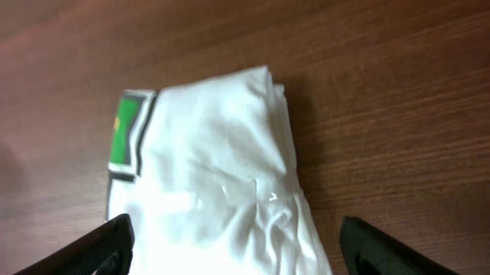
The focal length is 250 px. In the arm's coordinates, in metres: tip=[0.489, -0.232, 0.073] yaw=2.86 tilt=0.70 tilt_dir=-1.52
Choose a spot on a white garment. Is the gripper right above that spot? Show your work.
White garment: at (213, 202)
Spot straight below the gripper: (267, 215)
Error right in the image ≈ -0.036 m
Error up in the image ≈ 0.007 m
Image right, in the arm's axes = (cos(yaw), sin(yaw)) = (cos(2.86), sin(2.86)) = (-0.961, 0.278)
Image up, in the arm's axes = (-sin(yaw), cos(yaw)) = (-0.278, -0.961)
Move = error right × image right + error up × image up = -0.036 × (-0.961, 0.278) + 0.007 × (-0.278, -0.961) = (0.033, -0.017) m
New position = tip + move = (0.489, -0.232) + (0.033, -0.017) = (0.522, -0.249) m
Length of the move = √(0.033² + (-0.017)²) = 0.037 m
Lined up (within 0.02 m)? 0.037 ≥ 0.02, so no
